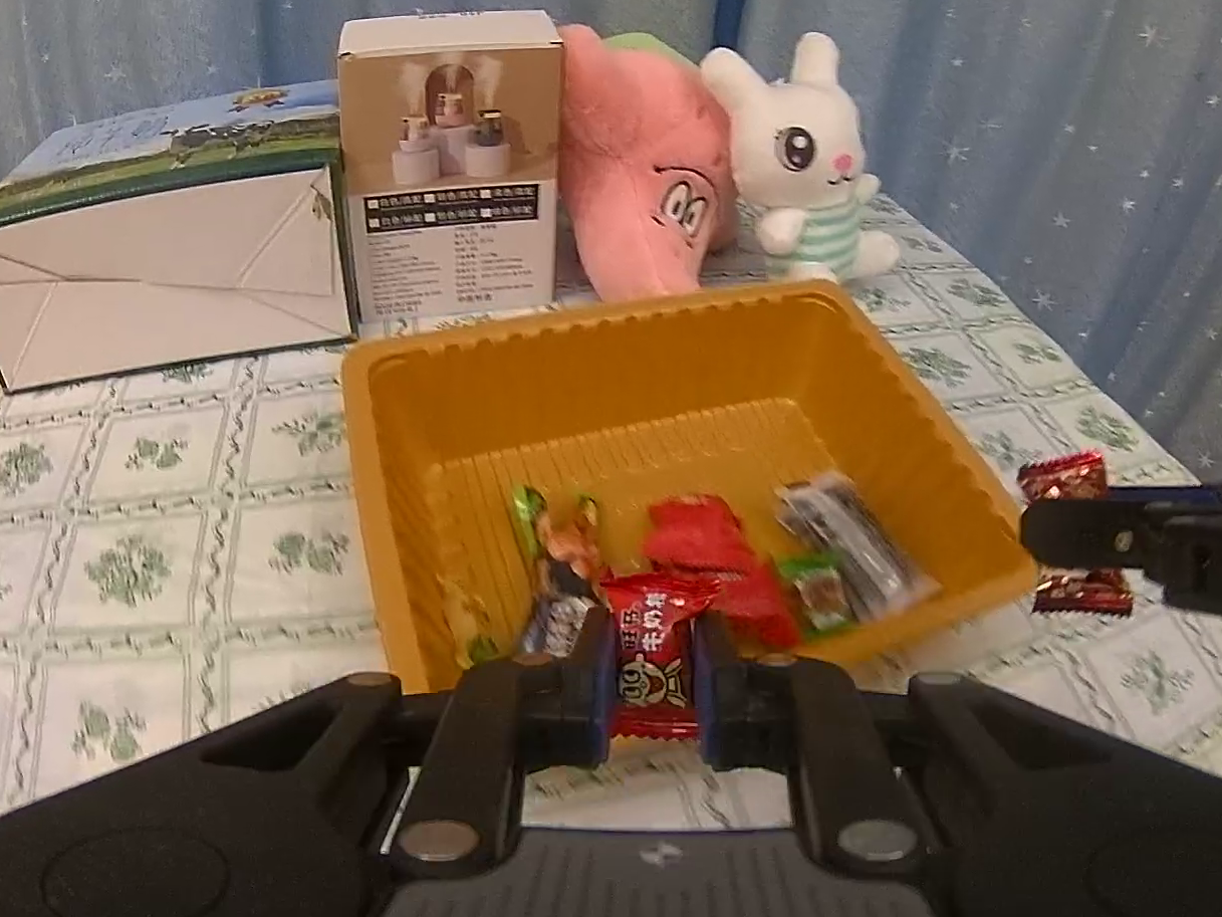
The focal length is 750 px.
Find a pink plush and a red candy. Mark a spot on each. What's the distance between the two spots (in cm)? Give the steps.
Pink plush: at (648, 187), depth ≈ 47.2 cm
Red candy: at (654, 609), depth ≈ 15.1 cm
Difference in the image plane ≈ 20.3 cm
Depth difference = 47.2 - 15.1 = 32.1 cm
Total distance = √(difference in the image plane² + depth difference²) = √(20.3² + 32.1²) = 38.0 cm
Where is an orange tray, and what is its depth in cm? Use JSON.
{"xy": [748, 392], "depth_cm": 42.7}
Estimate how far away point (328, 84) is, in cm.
47.7
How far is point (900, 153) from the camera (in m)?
0.744
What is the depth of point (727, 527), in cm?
32.2
